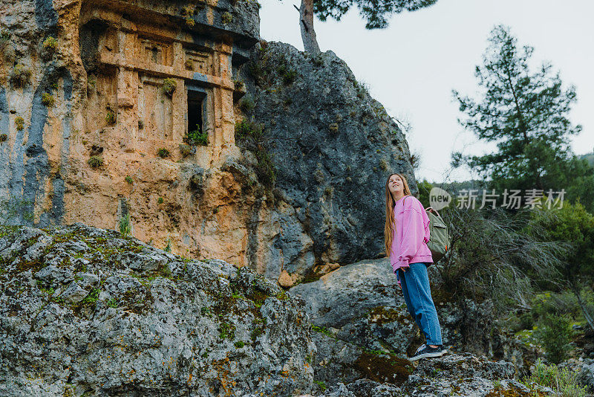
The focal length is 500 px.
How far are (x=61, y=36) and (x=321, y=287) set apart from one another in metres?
7.43

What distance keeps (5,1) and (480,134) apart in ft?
56.4

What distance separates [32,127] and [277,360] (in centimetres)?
716

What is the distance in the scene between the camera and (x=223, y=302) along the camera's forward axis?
4.84 metres

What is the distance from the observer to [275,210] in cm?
1171

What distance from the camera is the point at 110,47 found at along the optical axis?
1091 cm

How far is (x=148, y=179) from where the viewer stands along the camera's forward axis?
33.6 feet

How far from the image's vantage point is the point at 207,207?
10719 mm

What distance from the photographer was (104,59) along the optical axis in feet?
35.0

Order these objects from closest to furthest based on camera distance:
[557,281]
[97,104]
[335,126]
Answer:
[97,104] < [335,126] < [557,281]

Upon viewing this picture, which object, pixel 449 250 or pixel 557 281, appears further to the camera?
pixel 557 281

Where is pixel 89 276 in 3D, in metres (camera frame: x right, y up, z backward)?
(-1.84, -0.69, -4.42)

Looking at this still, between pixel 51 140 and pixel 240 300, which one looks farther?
pixel 51 140

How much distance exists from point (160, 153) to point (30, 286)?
6768 millimetres

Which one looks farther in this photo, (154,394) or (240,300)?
(240,300)

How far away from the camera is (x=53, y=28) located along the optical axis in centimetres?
982

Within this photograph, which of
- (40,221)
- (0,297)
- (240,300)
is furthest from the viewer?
(40,221)

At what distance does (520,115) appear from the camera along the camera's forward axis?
19.8m

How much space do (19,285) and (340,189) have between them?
29.3ft

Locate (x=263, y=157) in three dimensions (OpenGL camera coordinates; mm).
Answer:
(-793, 971, -11977)

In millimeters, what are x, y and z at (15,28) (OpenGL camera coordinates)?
(-5426, 3275, -9633)

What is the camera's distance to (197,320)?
4562mm

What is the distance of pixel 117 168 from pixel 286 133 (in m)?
4.38
